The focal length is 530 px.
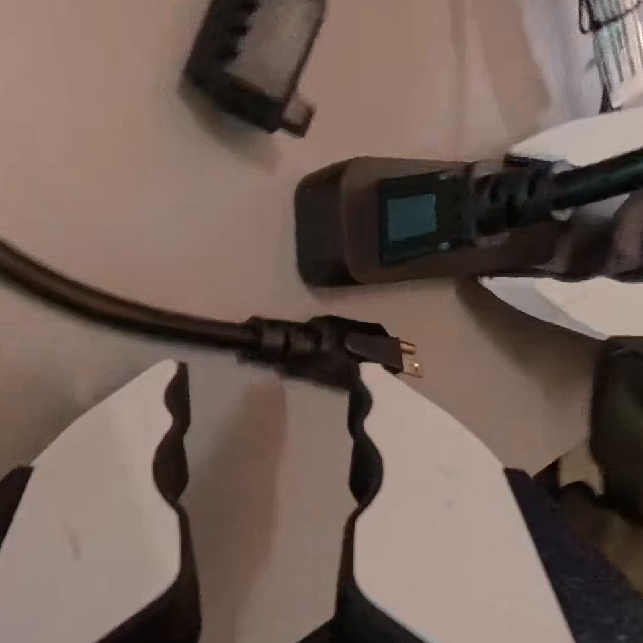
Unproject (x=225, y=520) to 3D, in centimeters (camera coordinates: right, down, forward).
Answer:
(-3.5, 7.3, 17.9)

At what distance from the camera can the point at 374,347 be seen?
0.620 ft

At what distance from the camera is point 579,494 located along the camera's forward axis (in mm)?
386

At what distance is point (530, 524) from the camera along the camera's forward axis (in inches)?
3.14

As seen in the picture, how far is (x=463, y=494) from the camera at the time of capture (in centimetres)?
8.5

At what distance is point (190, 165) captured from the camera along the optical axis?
0.16m

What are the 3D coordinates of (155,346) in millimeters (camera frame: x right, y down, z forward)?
(-51, 10, 158)

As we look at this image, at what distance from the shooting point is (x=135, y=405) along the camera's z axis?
0.10 meters

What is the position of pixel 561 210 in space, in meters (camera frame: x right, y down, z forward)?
(0.068, -0.028, 0.169)

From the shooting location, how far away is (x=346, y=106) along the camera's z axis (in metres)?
0.20

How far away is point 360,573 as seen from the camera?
0.07 meters

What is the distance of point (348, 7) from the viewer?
19.5cm
